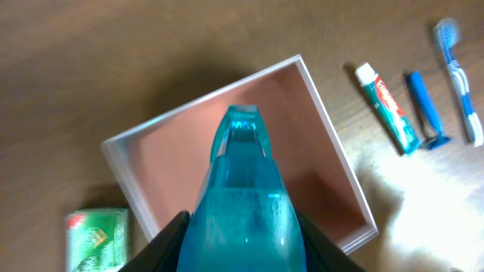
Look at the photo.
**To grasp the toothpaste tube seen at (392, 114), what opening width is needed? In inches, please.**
1.0 in

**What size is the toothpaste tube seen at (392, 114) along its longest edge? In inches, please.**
5.7 in

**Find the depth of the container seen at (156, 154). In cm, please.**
30.0 cm

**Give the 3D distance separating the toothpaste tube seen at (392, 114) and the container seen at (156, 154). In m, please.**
0.315 m

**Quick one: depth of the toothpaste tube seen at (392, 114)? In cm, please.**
33.3 cm

